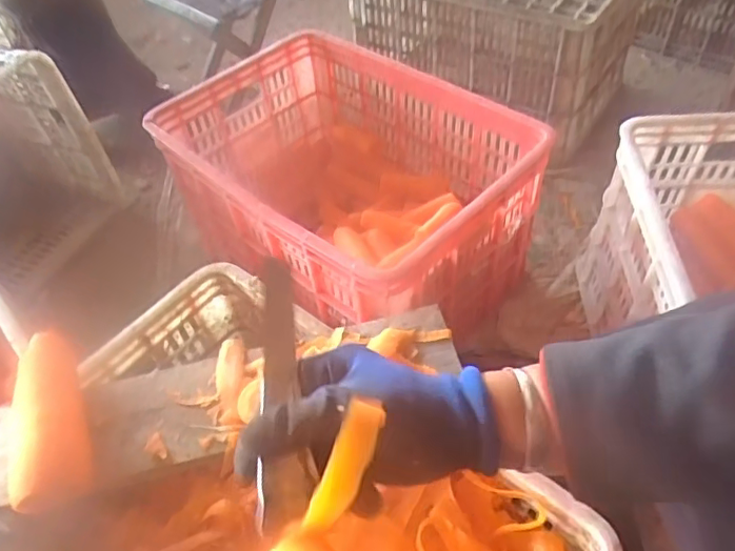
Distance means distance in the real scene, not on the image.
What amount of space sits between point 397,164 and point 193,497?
0.65 m

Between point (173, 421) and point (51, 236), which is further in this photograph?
point (51, 236)

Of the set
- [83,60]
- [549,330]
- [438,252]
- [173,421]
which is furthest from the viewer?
[83,60]

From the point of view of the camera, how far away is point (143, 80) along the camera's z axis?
1224 mm

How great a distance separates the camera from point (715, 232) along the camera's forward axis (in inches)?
29.82

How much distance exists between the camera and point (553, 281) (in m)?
0.97

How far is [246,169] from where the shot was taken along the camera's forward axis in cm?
100.8

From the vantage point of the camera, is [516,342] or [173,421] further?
[516,342]

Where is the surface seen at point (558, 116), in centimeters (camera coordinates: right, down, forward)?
(34.0, -28.4, 104.5)

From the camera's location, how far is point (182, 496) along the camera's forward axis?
0.67m

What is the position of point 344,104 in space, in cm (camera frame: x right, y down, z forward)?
(-4.1, -30.7, 105.3)

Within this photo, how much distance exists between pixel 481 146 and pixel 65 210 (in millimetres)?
865

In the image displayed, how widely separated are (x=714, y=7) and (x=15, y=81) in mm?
1373

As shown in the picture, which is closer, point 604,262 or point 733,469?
point 733,469

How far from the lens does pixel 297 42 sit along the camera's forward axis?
993mm

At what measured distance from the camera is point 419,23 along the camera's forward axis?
111.8 centimetres

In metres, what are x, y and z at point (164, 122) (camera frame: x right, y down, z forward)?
(-0.301, -0.227, 0.872)

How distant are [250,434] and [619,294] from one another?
615 mm

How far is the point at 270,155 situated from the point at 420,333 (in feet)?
1.88

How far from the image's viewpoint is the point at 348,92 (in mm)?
1032

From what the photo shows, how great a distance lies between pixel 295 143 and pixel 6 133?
54.4 cm

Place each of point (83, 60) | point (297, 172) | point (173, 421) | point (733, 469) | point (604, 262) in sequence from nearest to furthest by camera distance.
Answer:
point (733, 469) < point (173, 421) < point (604, 262) < point (297, 172) < point (83, 60)

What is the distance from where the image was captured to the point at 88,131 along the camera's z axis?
1.06m
